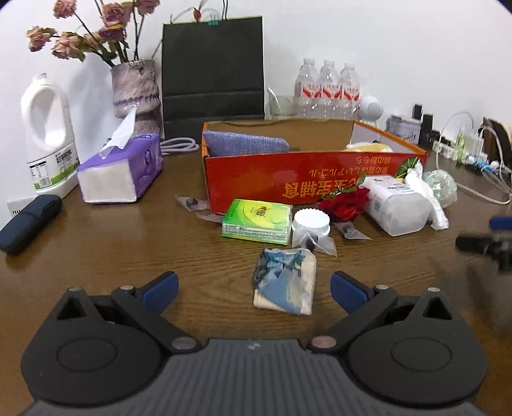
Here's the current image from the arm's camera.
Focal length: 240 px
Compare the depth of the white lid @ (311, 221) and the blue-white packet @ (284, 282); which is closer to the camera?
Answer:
Should be the blue-white packet.
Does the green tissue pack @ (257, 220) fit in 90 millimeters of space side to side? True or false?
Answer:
True.
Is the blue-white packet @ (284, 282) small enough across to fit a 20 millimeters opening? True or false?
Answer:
False.
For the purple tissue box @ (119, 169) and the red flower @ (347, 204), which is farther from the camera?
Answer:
The farther one is the purple tissue box.
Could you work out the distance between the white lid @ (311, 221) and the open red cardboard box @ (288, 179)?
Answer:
Roughly 58 millimeters in a straight line.
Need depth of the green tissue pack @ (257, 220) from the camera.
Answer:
Around 233 millimeters.
